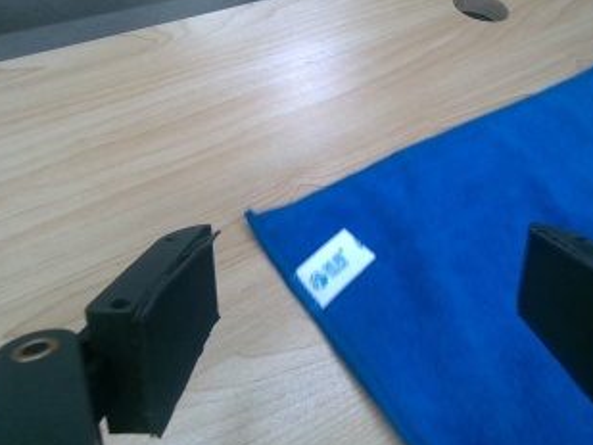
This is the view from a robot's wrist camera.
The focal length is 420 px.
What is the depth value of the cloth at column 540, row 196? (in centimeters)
22.3 centimeters
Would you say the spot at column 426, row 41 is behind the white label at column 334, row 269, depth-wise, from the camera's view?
yes
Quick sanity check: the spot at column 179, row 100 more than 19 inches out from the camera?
no
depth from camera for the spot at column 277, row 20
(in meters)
0.314 meters
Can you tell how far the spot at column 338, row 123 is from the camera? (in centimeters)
25.1 centimeters
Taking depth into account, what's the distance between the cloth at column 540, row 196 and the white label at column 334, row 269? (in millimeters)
127 millimeters
